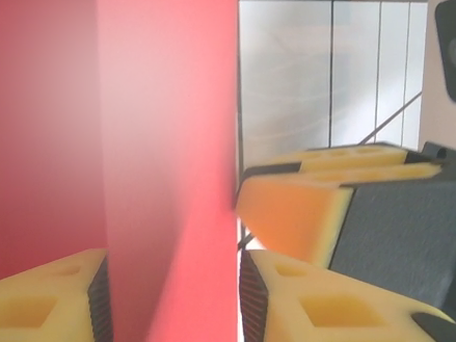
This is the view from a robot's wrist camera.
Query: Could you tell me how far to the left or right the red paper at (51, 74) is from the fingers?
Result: Maybe 26 mm left.
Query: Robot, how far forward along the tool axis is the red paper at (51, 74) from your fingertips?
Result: Around 8 mm forward.
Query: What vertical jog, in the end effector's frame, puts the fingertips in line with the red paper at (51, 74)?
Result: A correction of 44 mm up.
